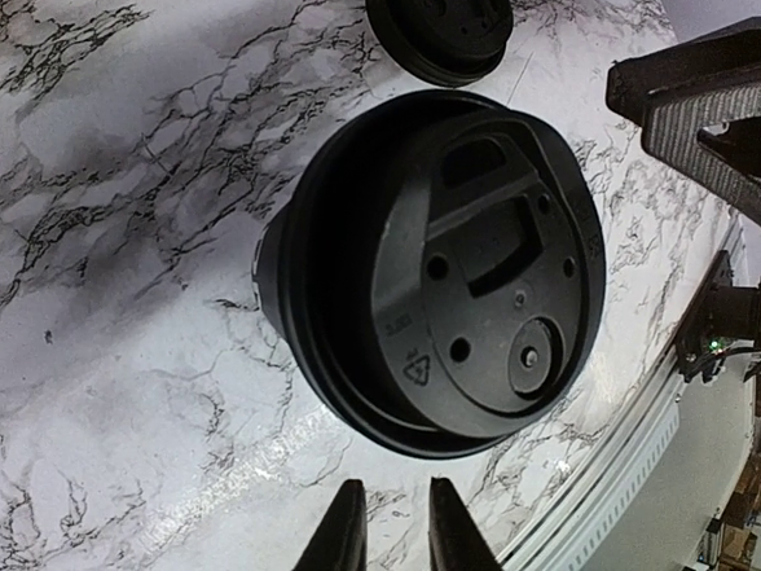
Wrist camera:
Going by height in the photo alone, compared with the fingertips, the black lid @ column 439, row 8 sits higher.
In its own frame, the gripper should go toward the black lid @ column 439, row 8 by 0.9 inches to the right and 5.0 inches up.
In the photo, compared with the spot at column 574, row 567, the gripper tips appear higher.
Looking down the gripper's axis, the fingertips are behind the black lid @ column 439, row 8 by 7.1 inches.
